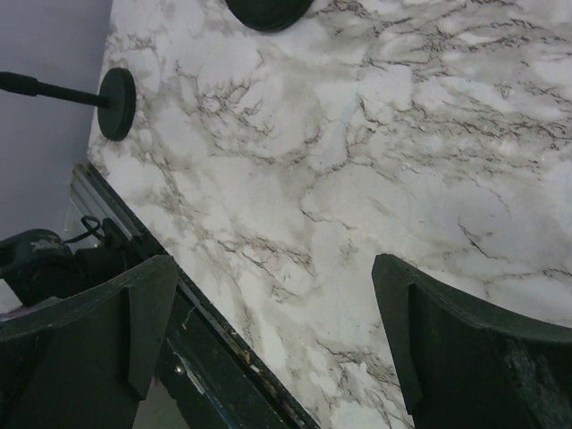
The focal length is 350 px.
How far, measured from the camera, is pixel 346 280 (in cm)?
26.6

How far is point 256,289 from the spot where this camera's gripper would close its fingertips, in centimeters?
19.2

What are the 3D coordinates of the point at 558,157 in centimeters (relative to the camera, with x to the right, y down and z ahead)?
(13.9, -3.0, 17.9)

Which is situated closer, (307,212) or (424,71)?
(424,71)

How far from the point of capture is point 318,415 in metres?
0.284

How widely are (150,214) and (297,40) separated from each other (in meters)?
0.301

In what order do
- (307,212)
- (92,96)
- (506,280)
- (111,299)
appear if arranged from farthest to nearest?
(92,96), (307,212), (506,280), (111,299)

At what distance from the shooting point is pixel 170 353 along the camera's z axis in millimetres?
437

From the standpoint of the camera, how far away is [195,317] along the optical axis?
406 mm

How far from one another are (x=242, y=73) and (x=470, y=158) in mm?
232

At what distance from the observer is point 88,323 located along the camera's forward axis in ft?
0.272

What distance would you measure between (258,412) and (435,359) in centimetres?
29.6

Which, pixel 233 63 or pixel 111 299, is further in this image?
pixel 233 63

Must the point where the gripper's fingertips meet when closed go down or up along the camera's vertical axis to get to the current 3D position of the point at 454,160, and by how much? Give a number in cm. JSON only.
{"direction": "up", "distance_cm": 5.4}

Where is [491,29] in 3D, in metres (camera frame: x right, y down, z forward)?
(0.116, -0.107, 0.199)

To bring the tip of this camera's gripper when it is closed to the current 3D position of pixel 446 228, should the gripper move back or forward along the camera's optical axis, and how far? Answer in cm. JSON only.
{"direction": "forward", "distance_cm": 6.7}

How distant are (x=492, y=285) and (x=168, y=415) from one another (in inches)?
16.56

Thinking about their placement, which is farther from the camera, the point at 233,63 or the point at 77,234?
the point at 77,234

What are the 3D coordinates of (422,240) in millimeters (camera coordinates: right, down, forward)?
(87, 16, 227)

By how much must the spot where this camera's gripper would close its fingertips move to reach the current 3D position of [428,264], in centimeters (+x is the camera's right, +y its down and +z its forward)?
(9.6, 1.1, 7.5)

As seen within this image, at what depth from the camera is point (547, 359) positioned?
0.050 metres

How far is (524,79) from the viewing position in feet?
0.617

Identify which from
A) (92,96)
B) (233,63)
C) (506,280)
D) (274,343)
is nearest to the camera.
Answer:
(506,280)

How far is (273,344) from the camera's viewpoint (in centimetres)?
31.8

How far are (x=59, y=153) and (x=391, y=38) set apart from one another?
2.136 ft

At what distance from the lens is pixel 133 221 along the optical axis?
20.21 inches
